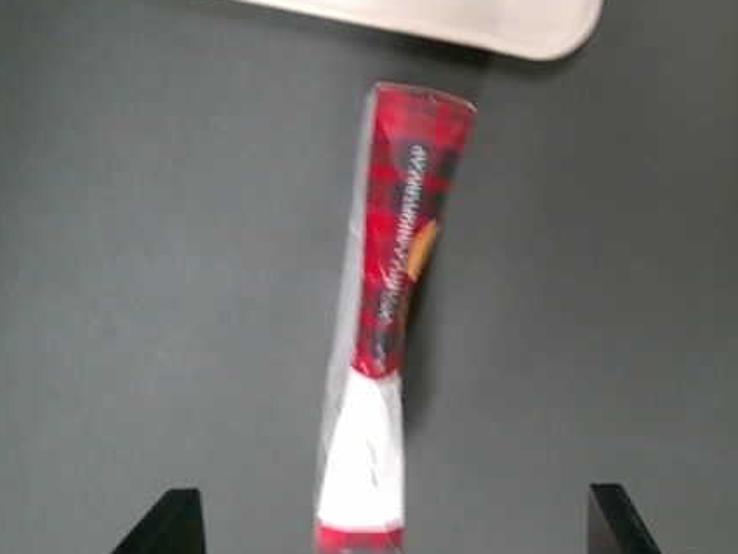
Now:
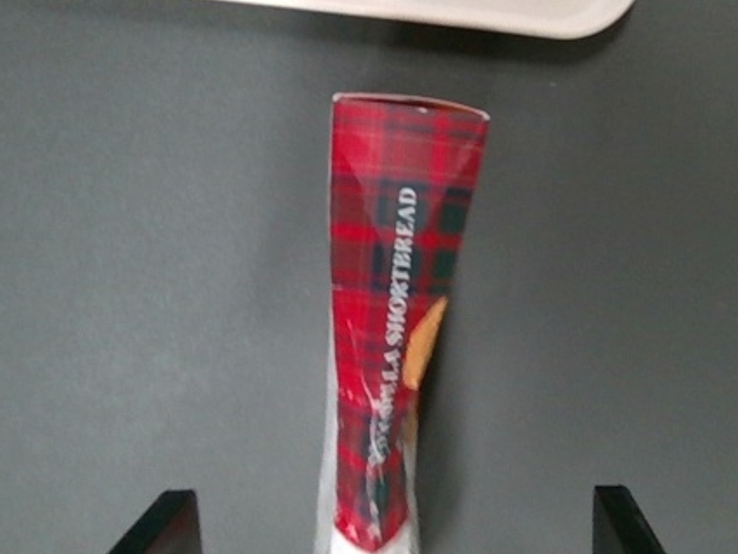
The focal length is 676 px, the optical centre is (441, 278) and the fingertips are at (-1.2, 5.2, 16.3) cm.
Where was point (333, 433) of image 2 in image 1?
[354, 305]
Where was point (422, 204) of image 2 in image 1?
[427, 157]
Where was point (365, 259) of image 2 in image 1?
[388, 189]
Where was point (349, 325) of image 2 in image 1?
[375, 231]
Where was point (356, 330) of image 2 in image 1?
[379, 234]
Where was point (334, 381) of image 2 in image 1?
[360, 268]
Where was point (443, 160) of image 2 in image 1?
[443, 131]
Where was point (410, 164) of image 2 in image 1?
[422, 132]
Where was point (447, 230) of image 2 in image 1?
[441, 176]
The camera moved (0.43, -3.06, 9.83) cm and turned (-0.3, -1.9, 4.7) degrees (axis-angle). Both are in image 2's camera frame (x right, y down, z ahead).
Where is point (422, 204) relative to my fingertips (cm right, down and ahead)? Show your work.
Same point in image 1: (427, 157)
Lens distortion: small
Without the rotation = (427, 157) rotated by (0.3, 1.9, -4.7) degrees = (439, 154)
Disparity in y = 154 − 204 = -50 px
Pixels from centre = 154 − 278 = -124 px
Depth = (focal length × move down − pixels from centre × move ahead) ÷ disparity = (676 × (-3.06) − (-124) × 9.83) ÷ (-50) = (-2068.56 − (-1218.92)) ÷ (-50) = -849.64 ÷ (-50) = 17.0 cm
Right of the camera = (x − centre x) × depth ÷ focal length = (422 − 441) × 17.0 ÷ 676 = -0.5 cm
Down from the camera = (y − centre y) × depth ÷ focal length = (204 − 278) × 17.0 ÷ 676 = -1.9 cm
Offset = (right, down, depth) − fingertips = (-0.5, -1.9, 17.0) − (-1.2, 5.2, 16.3) = (0.7, -7.1, 0.7) cm
Between the fingers? no
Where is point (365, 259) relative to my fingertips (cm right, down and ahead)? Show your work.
Same point in image 1: (388, 189)
Lens distortion: small
Without the rotation = (388, 189) rotated by (0.3, 1.9, -4.7) degrees = (403, 189)
Disparity in y = 189 − 259 = -70 px
Pixels from centre = 189 − 278 = -89 px
Depth = (focal length × move down − pixels from centre × move ahead) ÷ disparity = (676 × (-3.06) − (-89) × 9.83) ÷ (-70) = (-2068.56 − (-874.87)) ÷ (-70) = -1193.69 ÷ (-70) = 17.1 cm
Right of the camera = (x − centre x) × depth ÷ focal length = (365 − 441) × 17.1 ÷ 676 = -1.9 cm
Down from the camera = (y − centre y) × depth ÷ focal length = (259 − 278) × 17.1 ÷ 676 = -0.5 cm
Offset = (right, down, depth) − fingertips = (-1.9, -0.5, 17.1) − (-1.2, 5.2, 16.3) = (-0.7, -5.7, 0.8) cm
Between the fingers? no
